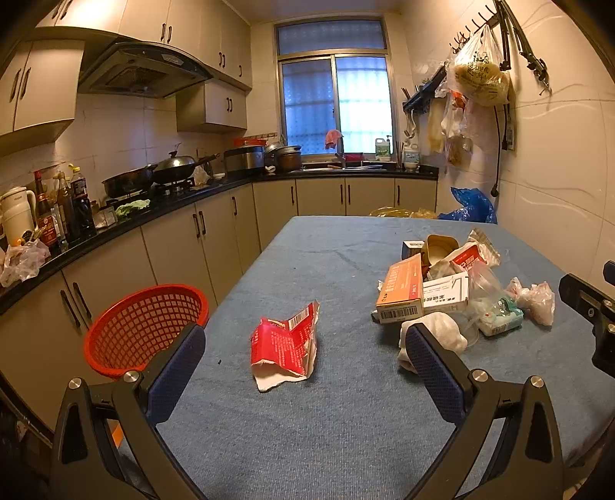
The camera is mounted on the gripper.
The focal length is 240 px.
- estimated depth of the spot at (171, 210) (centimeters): 92.9
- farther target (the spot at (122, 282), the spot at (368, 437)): spot at (122, 282)
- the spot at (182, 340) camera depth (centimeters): 8.6
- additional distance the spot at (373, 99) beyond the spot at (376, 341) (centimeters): 164.7
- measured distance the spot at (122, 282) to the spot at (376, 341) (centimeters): 85.3
